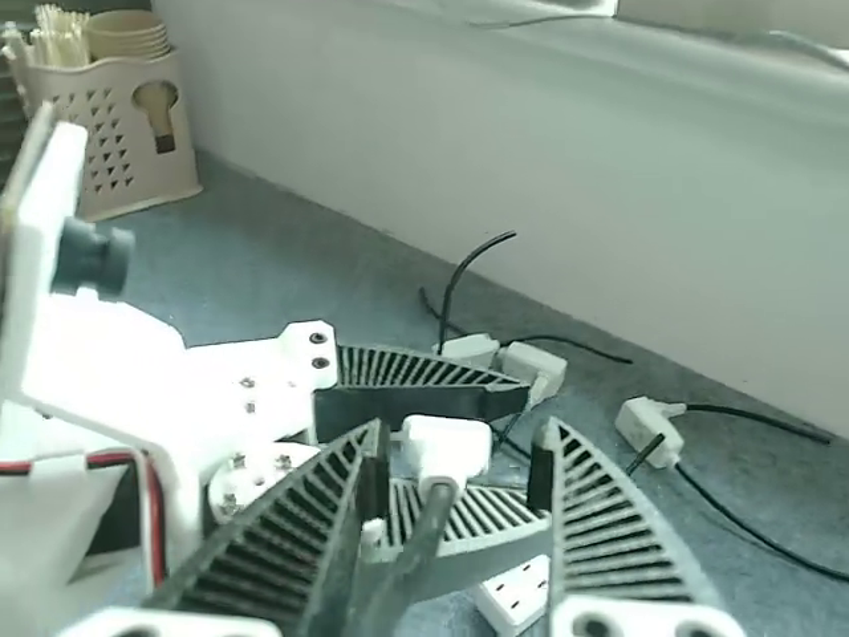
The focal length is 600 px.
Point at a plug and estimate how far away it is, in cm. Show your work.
Location: (445, 445)
Edge pixels: (402, 453), (488, 463)
Size in pixels = √((488 - 402)² + (463 - 453)²) = 87 px
Real size ≈ 2.4 cm
Depth = focal length · real size / size in pixels = 600 · 2.4 / 87 = 16.6 cm
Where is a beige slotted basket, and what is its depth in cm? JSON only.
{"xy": [120, 126], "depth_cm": 60.5}
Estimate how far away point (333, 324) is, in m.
0.510
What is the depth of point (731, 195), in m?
0.462
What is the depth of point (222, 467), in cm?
13.8
